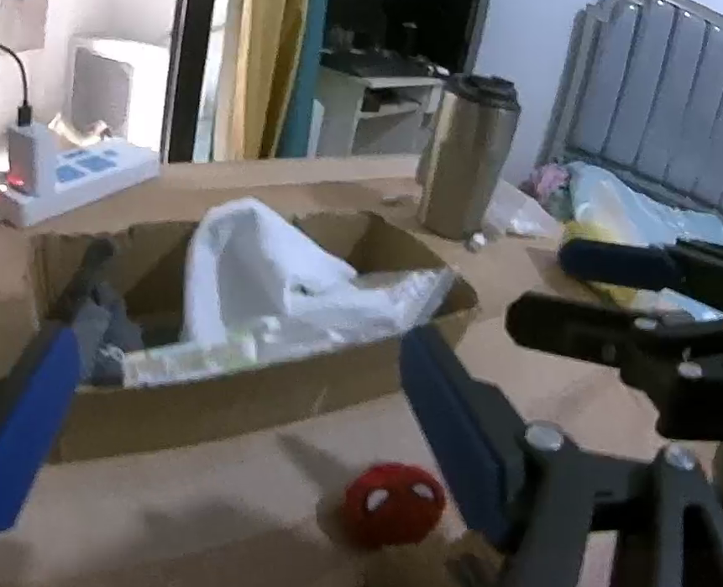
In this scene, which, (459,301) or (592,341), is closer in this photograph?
(592,341)

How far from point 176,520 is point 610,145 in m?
2.29

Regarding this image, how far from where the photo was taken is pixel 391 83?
1.42 m

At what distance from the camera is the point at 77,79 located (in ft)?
6.93

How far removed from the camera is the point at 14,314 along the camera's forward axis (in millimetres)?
288

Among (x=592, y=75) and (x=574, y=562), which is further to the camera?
(x=592, y=75)

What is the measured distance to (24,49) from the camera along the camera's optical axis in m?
1.85

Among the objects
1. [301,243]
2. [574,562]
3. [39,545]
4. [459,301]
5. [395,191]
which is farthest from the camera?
[395,191]

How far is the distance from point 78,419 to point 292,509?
115 millimetres

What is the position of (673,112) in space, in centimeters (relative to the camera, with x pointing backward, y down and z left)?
(-188.1, -68.8, -143.2)

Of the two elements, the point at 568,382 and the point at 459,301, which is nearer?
the point at 459,301

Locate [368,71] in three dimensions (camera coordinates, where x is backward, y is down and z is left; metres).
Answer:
(-1.388, -0.628, -0.038)

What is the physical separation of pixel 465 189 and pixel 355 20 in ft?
4.81

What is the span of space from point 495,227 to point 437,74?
4.438ft

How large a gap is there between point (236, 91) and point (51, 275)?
0.88 metres

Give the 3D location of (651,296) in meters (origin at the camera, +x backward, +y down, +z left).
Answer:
(-0.492, 0.017, -0.315)

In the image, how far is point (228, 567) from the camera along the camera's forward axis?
0.694ft

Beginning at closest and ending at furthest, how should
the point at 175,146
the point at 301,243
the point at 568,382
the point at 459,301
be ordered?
the point at 301,243 → the point at 459,301 → the point at 568,382 → the point at 175,146

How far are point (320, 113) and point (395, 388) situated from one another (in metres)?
1.21

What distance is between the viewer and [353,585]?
0.22 m

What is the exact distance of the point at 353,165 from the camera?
0.68m

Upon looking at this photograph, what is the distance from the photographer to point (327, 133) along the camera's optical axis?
4.682 feet

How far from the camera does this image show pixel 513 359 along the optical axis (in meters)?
0.40
